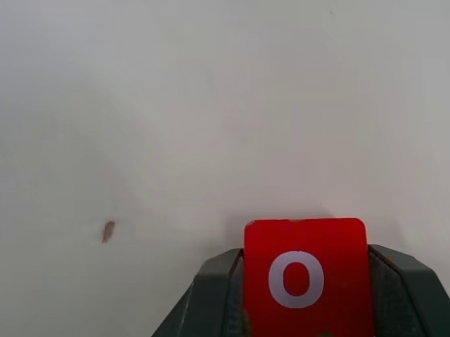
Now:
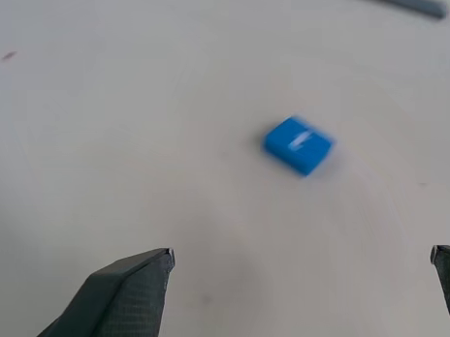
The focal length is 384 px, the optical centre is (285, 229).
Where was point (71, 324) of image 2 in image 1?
on the gripper
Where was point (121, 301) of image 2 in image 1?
on the gripper
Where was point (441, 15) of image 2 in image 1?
out of view
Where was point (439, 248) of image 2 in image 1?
on the gripper
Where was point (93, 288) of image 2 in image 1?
on the gripper
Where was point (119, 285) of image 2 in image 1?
on the gripper
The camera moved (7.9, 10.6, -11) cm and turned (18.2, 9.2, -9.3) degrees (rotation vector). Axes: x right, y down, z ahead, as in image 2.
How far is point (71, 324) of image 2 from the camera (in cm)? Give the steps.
Match in image 1: it moves with the camera, so can't triangulate
Estimated depth ~ 6.2 cm
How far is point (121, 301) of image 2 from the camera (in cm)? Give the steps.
Match in image 1: it moves with the camera, so can't triangulate
Estimated depth ~ 7.1 cm
